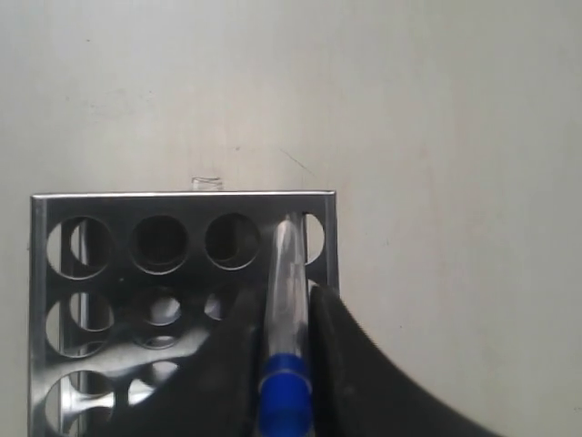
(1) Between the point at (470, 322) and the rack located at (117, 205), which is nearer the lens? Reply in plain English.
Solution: Of the rack located at (117, 205) and the point at (470, 322), the one in front from the camera's view is the rack located at (117, 205).
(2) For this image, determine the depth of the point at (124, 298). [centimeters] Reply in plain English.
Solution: The point at (124, 298) has a depth from the camera of 15.9 centimeters.
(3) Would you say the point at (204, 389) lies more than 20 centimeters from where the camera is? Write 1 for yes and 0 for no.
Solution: 0
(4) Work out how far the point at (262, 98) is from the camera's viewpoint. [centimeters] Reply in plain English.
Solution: The camera is separated from the point at (262, 98) by 26.7 centimeters.
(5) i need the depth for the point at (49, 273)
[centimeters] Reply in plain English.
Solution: Relative to the camera, the point at (49, 273) sits at a depth of 15.2 centimeters.
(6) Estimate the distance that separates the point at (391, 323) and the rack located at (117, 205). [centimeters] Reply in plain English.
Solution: The distance from the point at (391, 323) to the rack located at (117, 205) is 18.5 centimeters.
